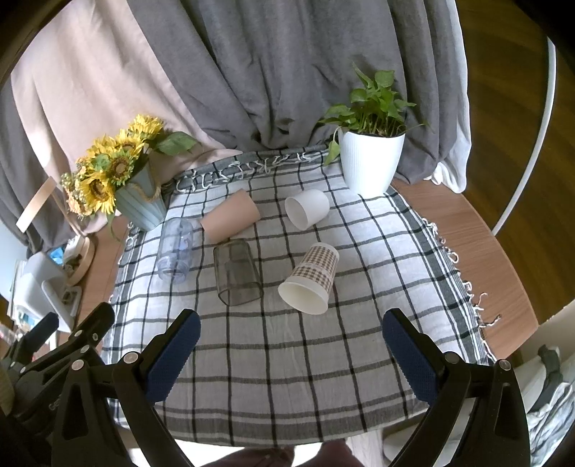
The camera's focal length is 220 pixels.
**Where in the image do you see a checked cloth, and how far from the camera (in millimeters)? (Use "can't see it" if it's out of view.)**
(288, 359), 285 mm

